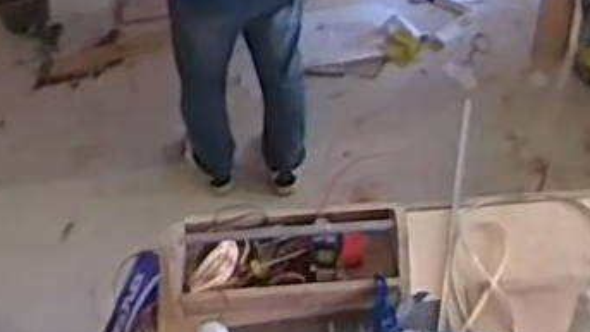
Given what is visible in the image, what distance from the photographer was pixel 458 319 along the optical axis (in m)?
1.772

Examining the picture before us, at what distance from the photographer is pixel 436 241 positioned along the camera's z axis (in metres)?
1.830

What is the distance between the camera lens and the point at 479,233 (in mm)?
1896

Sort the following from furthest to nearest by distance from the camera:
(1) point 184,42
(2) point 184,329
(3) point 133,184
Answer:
(3) point 133,184, (1) point 184,42, (2) point 184,329

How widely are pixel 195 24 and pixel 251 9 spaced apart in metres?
0.165

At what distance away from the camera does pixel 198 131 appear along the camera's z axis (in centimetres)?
278.0

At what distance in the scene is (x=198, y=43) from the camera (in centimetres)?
253.3

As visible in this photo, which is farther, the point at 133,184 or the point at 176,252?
the point at 133,184

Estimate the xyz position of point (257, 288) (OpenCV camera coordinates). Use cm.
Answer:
(-6.8, 22.0, 177.2)

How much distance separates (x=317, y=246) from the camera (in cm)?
180.5

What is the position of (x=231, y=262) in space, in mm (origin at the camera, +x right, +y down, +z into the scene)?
(-115, 174, 1778)

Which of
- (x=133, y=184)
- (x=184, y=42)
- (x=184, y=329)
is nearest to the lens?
(x=184, y=329)

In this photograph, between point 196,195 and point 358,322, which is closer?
point 358,322

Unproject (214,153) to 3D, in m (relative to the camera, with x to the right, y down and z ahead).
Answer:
(-0.232, -0.035, 2.823)

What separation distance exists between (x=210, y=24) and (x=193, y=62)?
176 millimetres

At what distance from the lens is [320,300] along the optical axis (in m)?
1.769

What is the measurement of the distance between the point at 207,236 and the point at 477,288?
0.505 metres

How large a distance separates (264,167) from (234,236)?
1.128 metres

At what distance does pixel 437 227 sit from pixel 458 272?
97 millimetres

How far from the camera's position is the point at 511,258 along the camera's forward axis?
1.871 meters

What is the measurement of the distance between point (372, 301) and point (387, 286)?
0.040 m

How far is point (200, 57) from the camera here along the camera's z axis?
8.441ft

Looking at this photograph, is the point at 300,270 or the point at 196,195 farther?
the point at 196,195
